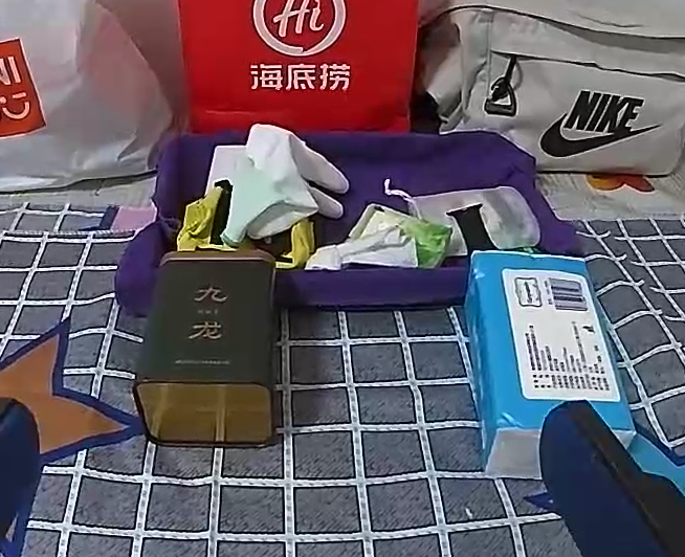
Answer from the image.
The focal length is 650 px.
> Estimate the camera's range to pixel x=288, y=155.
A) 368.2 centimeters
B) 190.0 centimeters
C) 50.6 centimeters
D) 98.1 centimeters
C) 50.6 centimeters
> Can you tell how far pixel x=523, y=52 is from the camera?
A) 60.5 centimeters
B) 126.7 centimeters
A) 60.5 centimeters
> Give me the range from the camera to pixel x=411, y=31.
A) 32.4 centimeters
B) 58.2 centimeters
B) 58.2 centimeters
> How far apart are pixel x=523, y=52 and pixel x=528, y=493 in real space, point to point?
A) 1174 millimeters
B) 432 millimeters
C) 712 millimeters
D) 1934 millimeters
B) 432 millimeters
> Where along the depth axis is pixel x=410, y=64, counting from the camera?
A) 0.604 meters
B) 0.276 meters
A) 0.604 meters
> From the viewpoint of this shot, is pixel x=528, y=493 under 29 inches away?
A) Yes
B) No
A) Yes
